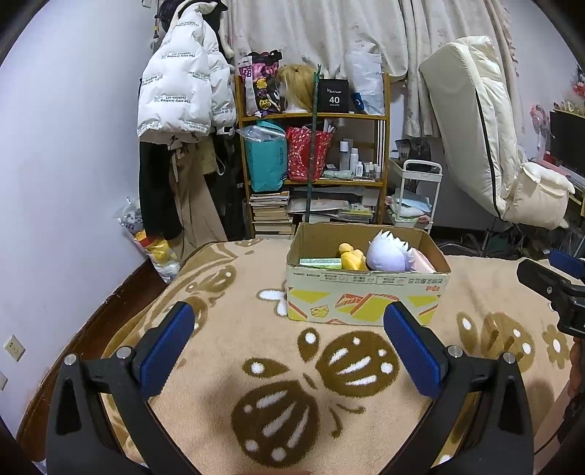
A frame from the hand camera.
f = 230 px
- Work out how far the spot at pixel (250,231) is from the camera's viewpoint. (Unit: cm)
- 120.5 centimetres.
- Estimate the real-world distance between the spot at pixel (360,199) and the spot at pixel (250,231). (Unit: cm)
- 61.3 centimetres.
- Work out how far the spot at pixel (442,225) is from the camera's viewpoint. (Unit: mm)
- 1313 millimetres.
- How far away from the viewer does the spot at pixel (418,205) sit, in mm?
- 924 millimetres.
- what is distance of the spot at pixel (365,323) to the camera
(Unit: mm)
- 323 millimetres.
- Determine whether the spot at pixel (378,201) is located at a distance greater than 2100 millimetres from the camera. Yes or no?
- No.
